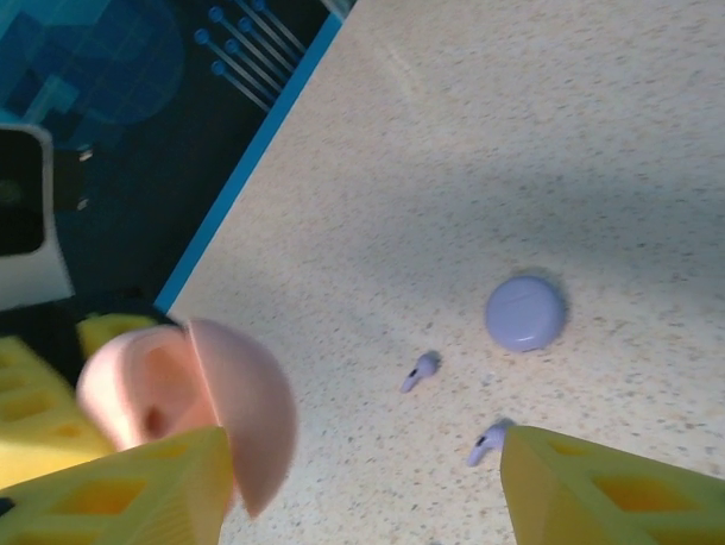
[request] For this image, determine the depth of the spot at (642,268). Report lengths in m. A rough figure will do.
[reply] Estimated at 0.27 m.
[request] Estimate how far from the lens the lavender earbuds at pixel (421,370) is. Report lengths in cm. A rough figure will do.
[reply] Its depth is about 33 cm.
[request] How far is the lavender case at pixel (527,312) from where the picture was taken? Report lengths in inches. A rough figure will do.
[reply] Looks like 11 in.
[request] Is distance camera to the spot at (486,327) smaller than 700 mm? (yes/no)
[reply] yes
